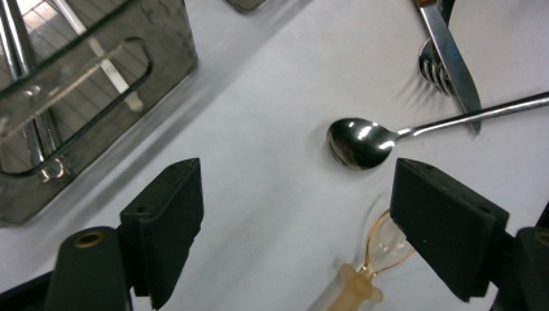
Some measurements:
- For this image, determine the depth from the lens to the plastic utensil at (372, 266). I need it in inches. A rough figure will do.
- 7 inches
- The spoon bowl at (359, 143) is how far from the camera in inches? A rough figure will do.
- 7 inches
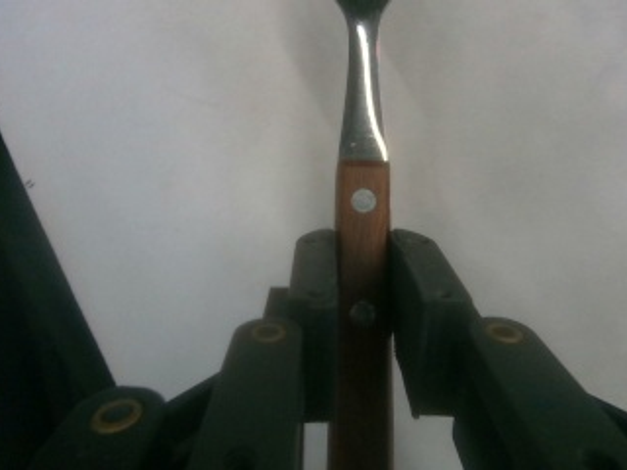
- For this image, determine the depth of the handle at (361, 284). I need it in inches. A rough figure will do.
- 3 inches
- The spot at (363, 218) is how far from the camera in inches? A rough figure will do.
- 3 inches
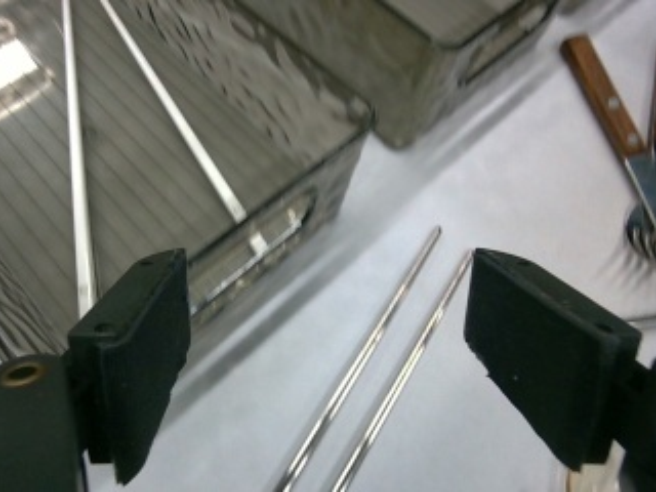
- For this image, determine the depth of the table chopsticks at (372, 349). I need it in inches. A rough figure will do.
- 8 inches
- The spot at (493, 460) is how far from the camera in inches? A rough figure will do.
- 8 inches
